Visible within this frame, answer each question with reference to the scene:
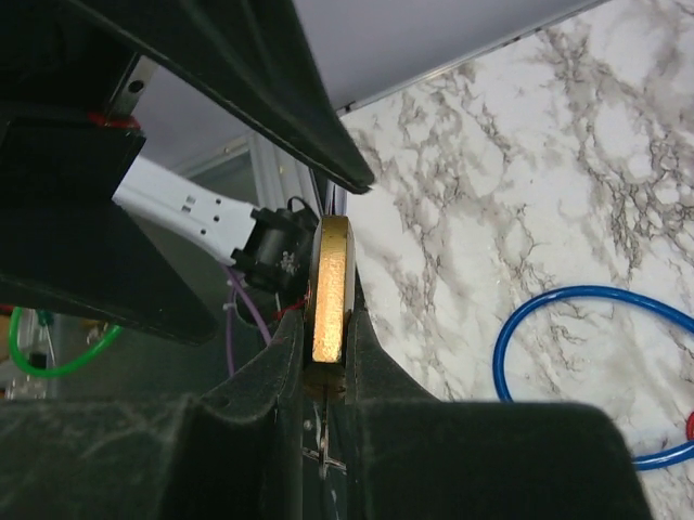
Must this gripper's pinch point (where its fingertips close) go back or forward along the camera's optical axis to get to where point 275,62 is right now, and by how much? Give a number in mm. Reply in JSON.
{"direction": "back", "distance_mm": 35}

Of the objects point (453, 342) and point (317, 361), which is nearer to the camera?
point (317, 361)

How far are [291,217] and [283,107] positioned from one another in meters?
0.37

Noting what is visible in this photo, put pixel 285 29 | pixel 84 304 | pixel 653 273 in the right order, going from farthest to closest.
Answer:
1. pixel 653 273
2. pixel 84 304
3. pixel 285 29

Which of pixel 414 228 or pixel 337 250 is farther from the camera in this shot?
pixel 414 228

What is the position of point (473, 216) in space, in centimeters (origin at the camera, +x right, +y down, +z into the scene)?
(15.4, -5.8, 53.0)

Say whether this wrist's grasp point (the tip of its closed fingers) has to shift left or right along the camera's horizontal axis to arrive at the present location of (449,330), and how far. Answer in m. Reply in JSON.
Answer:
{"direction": "right", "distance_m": 0.121}

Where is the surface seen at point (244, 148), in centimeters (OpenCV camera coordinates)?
(-17.4, -18.8, 70.3)

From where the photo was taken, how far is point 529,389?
442 millimetres

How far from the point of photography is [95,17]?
90 mm

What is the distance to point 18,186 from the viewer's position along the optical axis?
14.9 centimetres

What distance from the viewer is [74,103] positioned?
0.497 ft

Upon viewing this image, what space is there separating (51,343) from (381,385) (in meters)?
0.79

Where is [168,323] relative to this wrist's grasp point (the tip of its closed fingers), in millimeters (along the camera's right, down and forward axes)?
(-64, 4, 16)

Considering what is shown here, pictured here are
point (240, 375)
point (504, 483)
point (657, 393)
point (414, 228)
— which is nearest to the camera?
point (504, 483)

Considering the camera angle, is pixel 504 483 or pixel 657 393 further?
pixel 657 393

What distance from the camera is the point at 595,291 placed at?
44.3cm

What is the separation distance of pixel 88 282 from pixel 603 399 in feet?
1.49

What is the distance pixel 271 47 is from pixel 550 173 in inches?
19.02

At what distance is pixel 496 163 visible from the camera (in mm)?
544

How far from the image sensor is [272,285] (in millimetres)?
471

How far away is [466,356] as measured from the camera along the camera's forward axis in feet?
1.56

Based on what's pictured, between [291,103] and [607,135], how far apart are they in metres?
0.53

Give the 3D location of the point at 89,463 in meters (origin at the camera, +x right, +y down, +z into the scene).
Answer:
(-0.019, 0.015, 0.031)

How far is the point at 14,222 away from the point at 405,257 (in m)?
0.43

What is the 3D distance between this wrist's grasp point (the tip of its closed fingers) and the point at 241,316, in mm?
464

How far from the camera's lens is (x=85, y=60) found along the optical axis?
0.464ft
